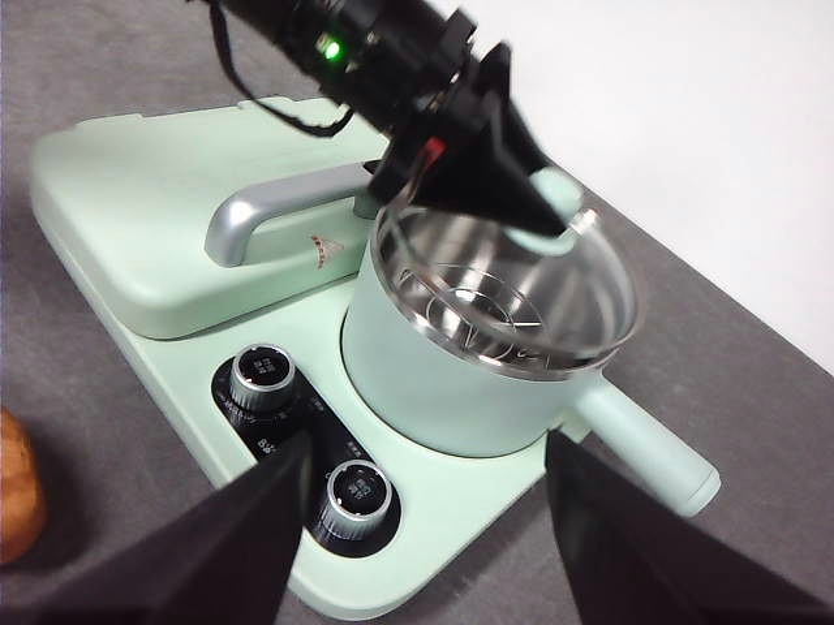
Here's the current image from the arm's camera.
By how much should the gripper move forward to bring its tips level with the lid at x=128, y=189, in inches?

10.0 inches.

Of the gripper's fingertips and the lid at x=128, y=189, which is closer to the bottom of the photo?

The gripper's fingertips.

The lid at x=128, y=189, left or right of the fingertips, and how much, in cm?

Left by 18.1 centimeters.

